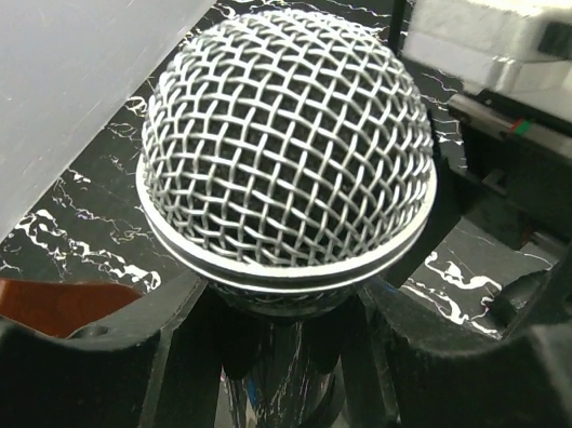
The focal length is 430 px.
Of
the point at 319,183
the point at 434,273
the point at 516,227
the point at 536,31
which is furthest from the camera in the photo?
the point at 434,273

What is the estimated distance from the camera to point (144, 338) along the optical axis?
3.4 cm

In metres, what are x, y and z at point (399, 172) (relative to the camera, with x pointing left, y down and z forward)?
(-0.020, -0.007, 0.073)

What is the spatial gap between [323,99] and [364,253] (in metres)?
0.027

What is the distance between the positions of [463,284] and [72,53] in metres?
0.538

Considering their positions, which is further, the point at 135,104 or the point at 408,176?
the point at 135,104

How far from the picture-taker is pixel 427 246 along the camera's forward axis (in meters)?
0.241

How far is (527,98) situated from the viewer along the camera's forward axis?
0.150 m

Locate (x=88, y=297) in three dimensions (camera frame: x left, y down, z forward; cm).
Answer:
(17.8, 7.5, 38.2)

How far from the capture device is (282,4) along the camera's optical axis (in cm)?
67.6

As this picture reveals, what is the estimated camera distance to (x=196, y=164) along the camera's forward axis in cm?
6.8

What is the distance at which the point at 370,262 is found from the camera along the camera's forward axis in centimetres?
7.4

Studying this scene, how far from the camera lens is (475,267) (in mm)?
476

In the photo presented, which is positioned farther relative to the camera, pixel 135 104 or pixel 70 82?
pixel 135 104

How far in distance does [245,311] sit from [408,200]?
39 mm

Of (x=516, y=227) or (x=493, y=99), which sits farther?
(x=516, y=227)

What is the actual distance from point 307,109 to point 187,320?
4.5 centimetres

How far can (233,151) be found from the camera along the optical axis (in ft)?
0.219

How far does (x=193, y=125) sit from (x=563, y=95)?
0.131m

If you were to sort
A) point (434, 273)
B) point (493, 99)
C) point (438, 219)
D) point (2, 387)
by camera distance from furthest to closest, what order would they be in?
point (434, 273) > point (438, 219) > point (493, 99) > point (2, 387)

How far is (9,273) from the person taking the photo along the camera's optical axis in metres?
0.519

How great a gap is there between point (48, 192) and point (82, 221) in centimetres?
7.2

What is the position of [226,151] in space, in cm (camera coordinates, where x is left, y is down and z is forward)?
(0.9, -1.0, 6.7)
